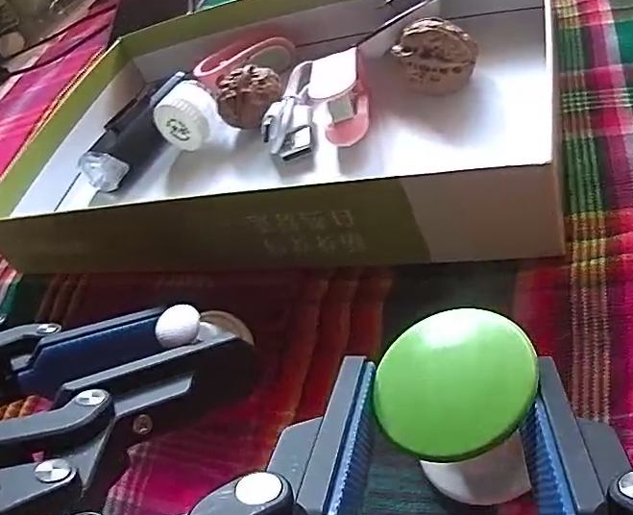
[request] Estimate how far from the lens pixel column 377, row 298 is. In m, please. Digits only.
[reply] 0.169
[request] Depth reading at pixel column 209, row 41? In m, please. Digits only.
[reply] 0.302
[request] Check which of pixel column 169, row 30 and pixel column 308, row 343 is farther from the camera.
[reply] pixel column 169, row 30
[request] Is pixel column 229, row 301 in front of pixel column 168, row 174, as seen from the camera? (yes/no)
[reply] Yes
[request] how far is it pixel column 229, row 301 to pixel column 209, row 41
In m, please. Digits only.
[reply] 0.172
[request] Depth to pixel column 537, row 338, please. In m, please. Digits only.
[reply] 0.139
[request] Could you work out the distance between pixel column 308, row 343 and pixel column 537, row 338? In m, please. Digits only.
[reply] 0.065
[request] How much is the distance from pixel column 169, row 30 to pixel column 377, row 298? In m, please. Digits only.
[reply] 0.216
